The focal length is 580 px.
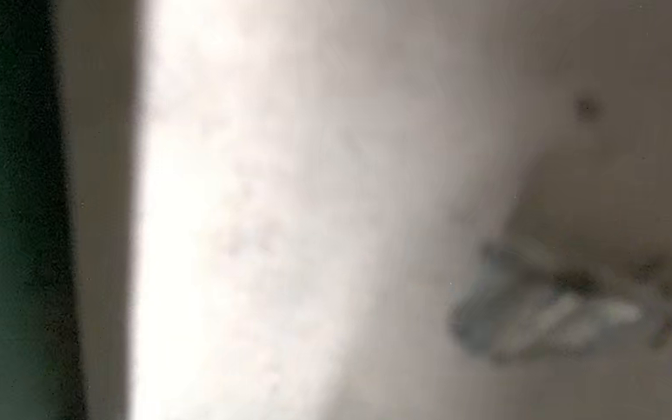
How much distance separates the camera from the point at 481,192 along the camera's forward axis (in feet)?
0.126

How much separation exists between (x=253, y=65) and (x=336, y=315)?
2.0cm

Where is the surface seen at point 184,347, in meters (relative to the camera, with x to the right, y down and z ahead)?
(-0.014, 0.012, 0.054)

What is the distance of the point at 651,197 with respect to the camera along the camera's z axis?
3.6 centimetres

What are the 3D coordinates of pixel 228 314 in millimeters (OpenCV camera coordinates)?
(-9, 8, 50)

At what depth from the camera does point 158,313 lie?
0.168 feet

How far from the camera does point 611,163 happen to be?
3.5 centimetres

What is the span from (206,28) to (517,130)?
0.020 meters

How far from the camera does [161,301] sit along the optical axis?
5.0 centimetres

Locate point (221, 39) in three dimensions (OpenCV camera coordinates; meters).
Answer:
(-0.007, -0.010, 0.037)

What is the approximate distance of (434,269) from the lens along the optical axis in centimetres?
4.3

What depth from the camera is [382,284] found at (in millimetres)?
45

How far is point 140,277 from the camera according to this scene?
4.9 cm

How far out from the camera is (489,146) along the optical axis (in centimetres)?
3.6

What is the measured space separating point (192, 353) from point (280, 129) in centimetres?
2.5
